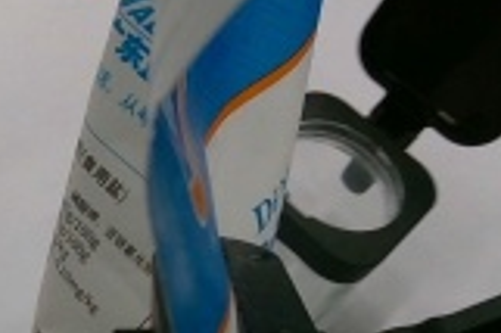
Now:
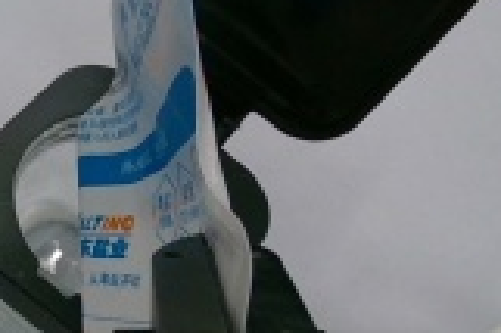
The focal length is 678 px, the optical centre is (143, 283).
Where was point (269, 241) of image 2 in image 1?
[422, 253]
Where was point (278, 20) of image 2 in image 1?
[451, 63]
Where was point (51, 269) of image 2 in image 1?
[295, 200]
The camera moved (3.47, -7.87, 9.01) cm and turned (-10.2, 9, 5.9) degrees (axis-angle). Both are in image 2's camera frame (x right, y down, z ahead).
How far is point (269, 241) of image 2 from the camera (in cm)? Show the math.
Same point in image 1: (422, 253)
Lens distortion: small
With the camera's turn undone = (422, 253) rotated by (10.2, -9, -5.9) degrees = (299, 112)
Disparity in y = 112 − 241 = -129 px
Pixels from centre = 112 − 283 = -171 px
Depth = (focal length × move down − pixels from centre × move ahead) / disparity = (678 × (-7.87) − (-171) × 9.01) / (-129) = (-5335.86 − (-1540.71)) / (-129) = -3795.15 / (-129) = 29.4 cm
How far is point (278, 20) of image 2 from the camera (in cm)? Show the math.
Same point in image 1: (451, 63)
Lens distortion: small
With the camera's turn undone = (451, 63) rotated by (10.2, -9, -5.9) degrees = (319, -90)
Disparity in y = -90 − 20 = -110 px
Pixels from centre = -90 − 283 = -373 px
Depth = (focal length × move down − pixels from centre × move ahead) / disparity = (678 × (-7.87) − (-373) × 9.01) / (-110) = (-5335.86 − (-3360.73)) / (-110) = -1975.13 / (-110) = 18.0 cm
